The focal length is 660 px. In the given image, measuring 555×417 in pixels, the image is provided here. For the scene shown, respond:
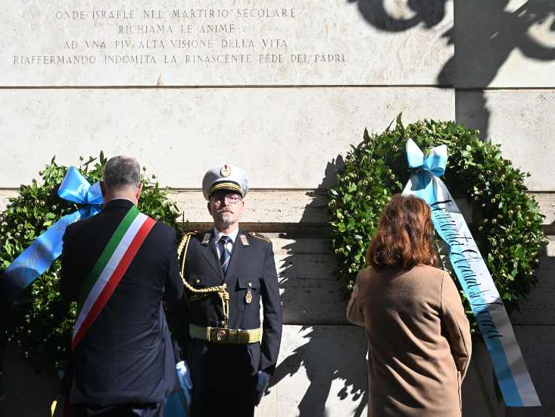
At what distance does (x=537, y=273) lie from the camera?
5.21 metres

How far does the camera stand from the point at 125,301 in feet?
10.2

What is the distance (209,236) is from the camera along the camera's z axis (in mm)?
4145

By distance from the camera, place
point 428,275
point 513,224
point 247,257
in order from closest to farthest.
point 428,275 < point 247,257 < point 513,224

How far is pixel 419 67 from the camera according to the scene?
5.43m

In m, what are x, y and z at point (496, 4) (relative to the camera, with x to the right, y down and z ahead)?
(1.90, -1.77, 5.71)

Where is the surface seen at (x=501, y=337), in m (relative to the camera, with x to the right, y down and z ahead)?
(1.55, 0.89, 4.53)

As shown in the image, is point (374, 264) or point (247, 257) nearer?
point (374, 264)

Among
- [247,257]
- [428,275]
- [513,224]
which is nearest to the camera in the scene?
[428,275]

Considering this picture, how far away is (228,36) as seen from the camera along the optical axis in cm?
548

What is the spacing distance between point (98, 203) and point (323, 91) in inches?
80.3

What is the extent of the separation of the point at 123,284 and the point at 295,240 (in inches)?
91.2

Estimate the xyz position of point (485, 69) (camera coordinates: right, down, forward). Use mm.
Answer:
(1802, -1202, 5683)

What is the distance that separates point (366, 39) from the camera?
546cm

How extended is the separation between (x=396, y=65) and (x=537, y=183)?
1551mm

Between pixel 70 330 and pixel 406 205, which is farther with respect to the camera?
pixel 70 330

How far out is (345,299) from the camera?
505 cm

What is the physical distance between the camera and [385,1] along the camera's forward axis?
5.46 m

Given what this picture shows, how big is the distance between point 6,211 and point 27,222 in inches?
12.3

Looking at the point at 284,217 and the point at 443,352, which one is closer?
the point at 443,352

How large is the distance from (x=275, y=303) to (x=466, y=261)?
1.50m

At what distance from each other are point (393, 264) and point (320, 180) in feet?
7.74

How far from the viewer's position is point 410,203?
3.14 meters
